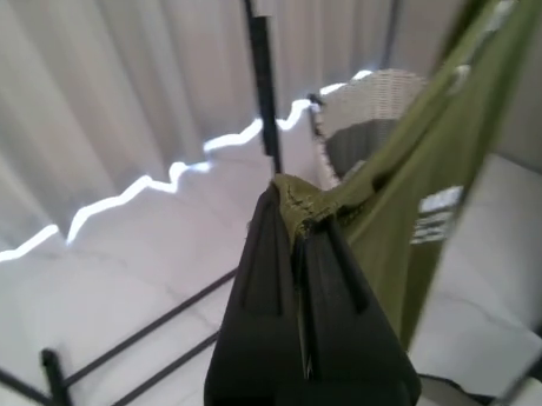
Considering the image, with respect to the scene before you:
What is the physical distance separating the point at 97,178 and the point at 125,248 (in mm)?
295

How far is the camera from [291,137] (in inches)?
65.21

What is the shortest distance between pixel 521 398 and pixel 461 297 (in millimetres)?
662

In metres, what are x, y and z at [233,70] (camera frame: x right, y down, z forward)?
(-0.142, -0.510, 1.466)

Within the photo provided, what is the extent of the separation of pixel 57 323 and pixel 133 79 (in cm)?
81.0

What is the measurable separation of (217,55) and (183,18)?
0.188 meters

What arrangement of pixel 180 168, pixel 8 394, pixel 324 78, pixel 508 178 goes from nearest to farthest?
1. pixel 8 394
2. pixel 508 178
3. pixel 180 168
4. pixel 324 78

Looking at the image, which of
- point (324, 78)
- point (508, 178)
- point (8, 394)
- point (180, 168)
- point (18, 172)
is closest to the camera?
point (8, 394)

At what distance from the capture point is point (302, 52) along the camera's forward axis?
63.06 inches

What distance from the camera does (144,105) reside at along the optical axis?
1306 mm

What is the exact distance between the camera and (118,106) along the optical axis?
4.171 ft

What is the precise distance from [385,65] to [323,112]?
0.855 m

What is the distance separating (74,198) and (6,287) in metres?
0.375

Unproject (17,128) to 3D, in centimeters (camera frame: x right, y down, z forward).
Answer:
(-77.3, -22.6, 112.7)

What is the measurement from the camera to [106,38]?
3.683 ft

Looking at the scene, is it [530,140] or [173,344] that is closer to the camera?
[173,344]

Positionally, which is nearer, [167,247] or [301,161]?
[167,247]

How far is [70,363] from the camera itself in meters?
1.047

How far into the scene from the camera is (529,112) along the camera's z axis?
4.236ft

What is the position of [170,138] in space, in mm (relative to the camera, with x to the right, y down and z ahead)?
(-385, -247, 1455)

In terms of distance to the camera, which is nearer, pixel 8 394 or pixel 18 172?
pixel 8 394

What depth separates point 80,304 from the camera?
1176 mm

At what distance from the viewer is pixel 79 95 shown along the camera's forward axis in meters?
1.182
